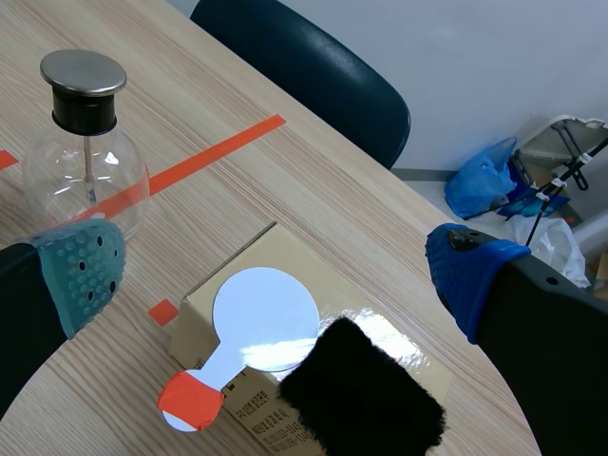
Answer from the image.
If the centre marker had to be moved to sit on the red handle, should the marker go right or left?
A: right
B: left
B
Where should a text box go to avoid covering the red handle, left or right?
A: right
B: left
A
